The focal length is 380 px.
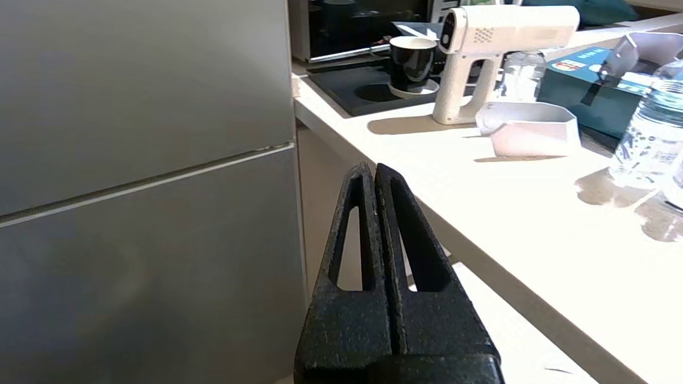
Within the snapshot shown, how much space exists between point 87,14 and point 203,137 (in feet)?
0.742

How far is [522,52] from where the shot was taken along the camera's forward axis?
2.075 feet

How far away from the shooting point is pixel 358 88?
79.0 centimetres

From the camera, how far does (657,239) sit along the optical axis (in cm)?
44.8

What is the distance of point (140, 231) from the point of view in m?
0.663

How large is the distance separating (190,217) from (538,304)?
0.576m

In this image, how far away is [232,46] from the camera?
58.2 cm

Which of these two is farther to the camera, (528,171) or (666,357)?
(528,171)

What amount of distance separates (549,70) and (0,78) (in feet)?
2.660

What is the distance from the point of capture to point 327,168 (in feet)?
2.958

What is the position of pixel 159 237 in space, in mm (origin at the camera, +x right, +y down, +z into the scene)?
(-331, 82, 688)

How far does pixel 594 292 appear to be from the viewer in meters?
0.385

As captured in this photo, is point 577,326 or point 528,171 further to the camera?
point 528,171

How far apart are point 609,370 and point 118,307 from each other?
0.769 meters

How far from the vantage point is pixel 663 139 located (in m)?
0.491

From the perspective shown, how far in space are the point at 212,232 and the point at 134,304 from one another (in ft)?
0.673

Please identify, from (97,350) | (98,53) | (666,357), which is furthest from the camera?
(97,350)

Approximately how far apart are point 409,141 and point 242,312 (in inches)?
22.52

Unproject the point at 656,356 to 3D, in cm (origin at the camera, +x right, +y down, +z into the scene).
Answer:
(27.5, 14.3, 33.1)

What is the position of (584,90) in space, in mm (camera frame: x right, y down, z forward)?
(404, -170, 627)

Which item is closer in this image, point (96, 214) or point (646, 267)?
point (646, 267)

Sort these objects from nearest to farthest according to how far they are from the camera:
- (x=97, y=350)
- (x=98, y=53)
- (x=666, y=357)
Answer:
(x=666, y=357), (x=98, y=53), (x=97, y=350)

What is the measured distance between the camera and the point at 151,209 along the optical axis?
2.145ft
